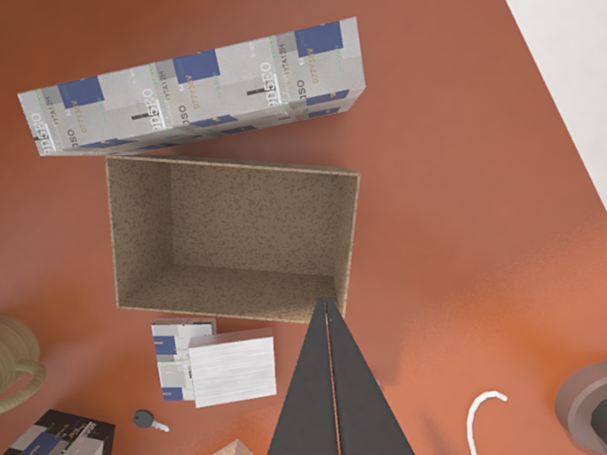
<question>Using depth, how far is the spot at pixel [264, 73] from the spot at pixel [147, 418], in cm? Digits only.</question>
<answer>35.5</answer>
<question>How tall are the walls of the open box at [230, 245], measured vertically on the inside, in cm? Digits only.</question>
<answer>8.2</answer>
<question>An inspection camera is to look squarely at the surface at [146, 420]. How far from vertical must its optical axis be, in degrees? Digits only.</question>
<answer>0</answer>
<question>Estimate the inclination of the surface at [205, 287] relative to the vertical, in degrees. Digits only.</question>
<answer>0</answer>
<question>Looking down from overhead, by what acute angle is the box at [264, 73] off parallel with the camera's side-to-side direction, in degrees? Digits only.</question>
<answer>11</answer>
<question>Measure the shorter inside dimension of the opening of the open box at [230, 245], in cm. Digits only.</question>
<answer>9.6</answer>
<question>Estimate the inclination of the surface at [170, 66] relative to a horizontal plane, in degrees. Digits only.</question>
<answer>0</answer>
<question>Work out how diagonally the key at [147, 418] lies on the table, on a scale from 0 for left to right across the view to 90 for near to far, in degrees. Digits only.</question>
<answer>7</answer>
